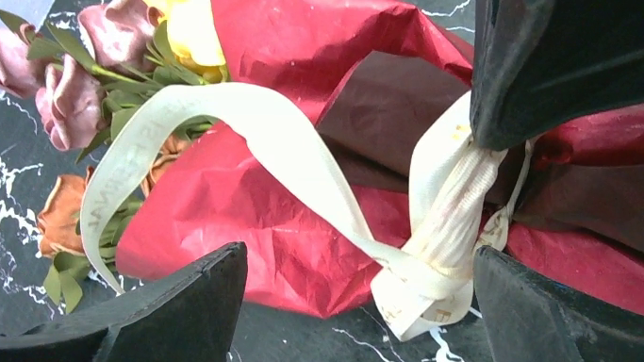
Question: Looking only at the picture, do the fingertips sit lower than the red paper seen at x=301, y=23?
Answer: yes

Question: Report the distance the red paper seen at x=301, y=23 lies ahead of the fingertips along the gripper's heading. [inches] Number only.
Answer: 4.0

